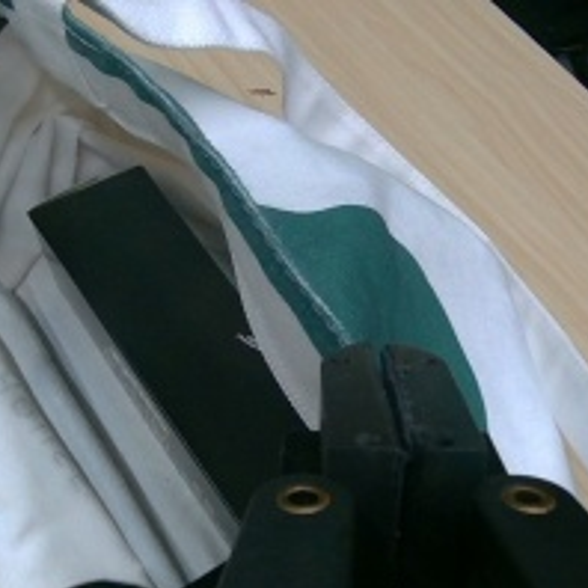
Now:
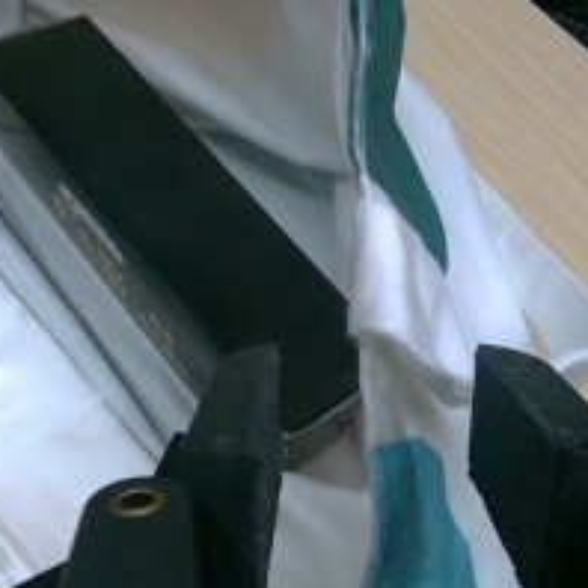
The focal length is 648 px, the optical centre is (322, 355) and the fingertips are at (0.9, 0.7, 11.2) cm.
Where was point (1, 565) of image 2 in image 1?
out of view
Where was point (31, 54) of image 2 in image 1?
[86, 212]
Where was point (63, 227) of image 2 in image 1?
[115, 369]
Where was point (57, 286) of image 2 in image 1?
[106, 444]
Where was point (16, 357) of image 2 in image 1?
[63, 522]
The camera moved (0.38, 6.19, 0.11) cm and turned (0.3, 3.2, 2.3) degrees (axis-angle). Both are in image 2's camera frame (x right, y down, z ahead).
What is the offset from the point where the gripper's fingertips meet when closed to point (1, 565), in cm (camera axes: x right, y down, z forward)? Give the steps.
Match in image 1: out of view, so can't triangulate
Estimated depth ~ 17.8 cm
Right of the camera = (x - centre x) * depth / focal length = (1 - 322) * 17.8 / 648 = -8.8 cm
Down from the camera = (y - centre y) * depth / focal length = (565 - 355) * 17.8 / 648 = 5.8 cm
From the fingertips = (right, down, depth) - fingertips = (-8.8, 5.8, 17.8) - (0.9, 0.7, 11.2) = (-9.7, 5.1, 6.6) cm
Between the fingers? no
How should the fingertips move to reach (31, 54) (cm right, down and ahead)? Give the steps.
Match in image 1: (86, 212)
Lens distortion: small
With the camera's turn undone = (86, 212) rotated by (-0.3, -3.2, -2.3) degrees = (39, 223)
Parallax in y = 223 - 54 = 169 px
Pixels from centre = 223 - 355 = -132 px
Depth = (focal length * move down - pixels from centre * move ahead) / parallax = (648 * 6.19 - (-132) * 0.11) / 169 = (4011.12 - (-14.52)) / 169 = 4025.64 / 169 = 23.8 cm
Right of the camera ~ -10.8 cm
Down from the camera ~ -11.2 cm
From the fingertips = (right, down, depth) - fingertips = (-10.8, -11.2, 23.8) - (0.9, 0.7, 11.2) = (-11.7, -11.9, 12.6) cm
Between the fingers? no
